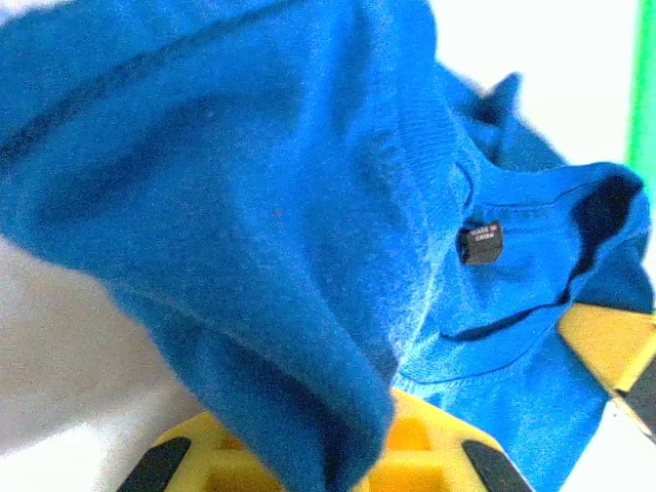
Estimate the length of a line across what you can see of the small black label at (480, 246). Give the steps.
Real size ≈ 1.3 cm
Endpoints: (480, 227), (480, 264)
Size in the image = 264 - 227 = 37 px
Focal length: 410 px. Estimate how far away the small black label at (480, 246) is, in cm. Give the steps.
Depth = focal length * real size / size in the image = 410 * 1.3 / 37 = 14.4 cm
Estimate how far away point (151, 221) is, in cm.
6.6
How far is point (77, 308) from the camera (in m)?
0.085
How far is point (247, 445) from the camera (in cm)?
6.4
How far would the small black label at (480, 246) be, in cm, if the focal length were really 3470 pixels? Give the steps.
Depth = focal length * real size / size in the image = 3470 * 1.3 / 37 = 121.9 cm
